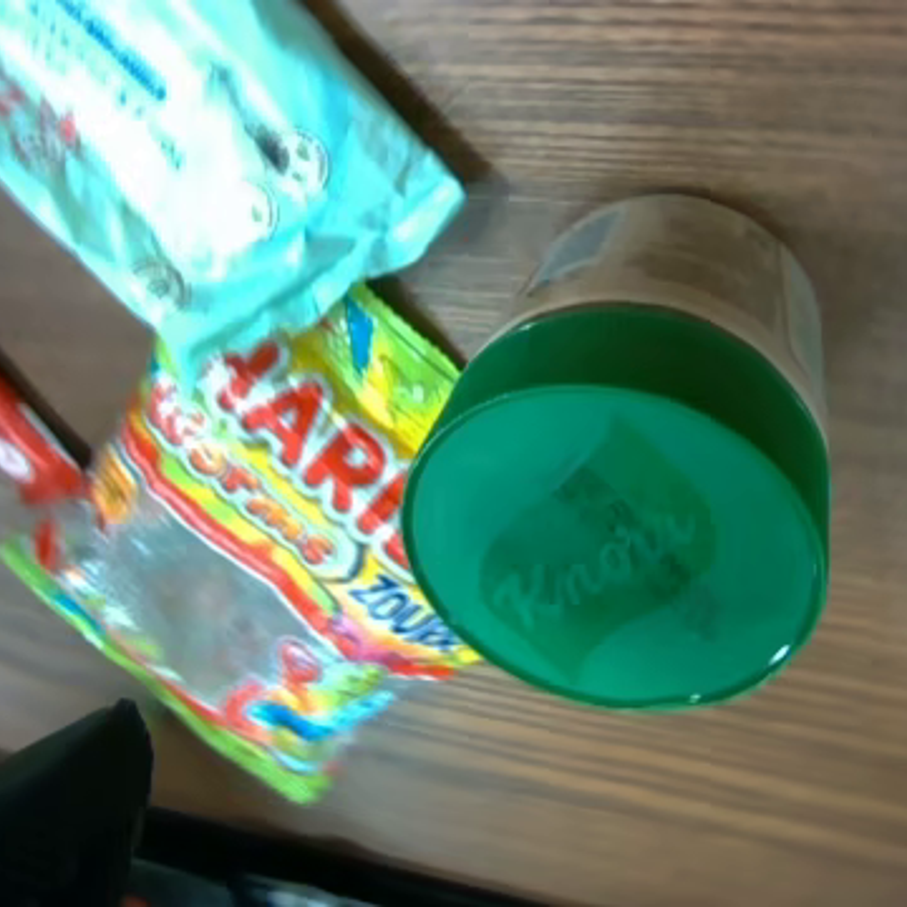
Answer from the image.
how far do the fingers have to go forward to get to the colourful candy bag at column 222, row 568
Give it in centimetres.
12.8 cm
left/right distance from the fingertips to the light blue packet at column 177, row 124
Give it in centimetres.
left by 7.6 cm
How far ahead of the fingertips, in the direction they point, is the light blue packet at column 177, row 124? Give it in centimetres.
10.9 cm
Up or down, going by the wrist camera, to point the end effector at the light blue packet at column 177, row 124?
up
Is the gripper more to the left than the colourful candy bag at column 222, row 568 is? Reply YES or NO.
NO
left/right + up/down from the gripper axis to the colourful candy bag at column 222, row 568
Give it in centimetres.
left by 9.3 cm, down by 5.8 cm
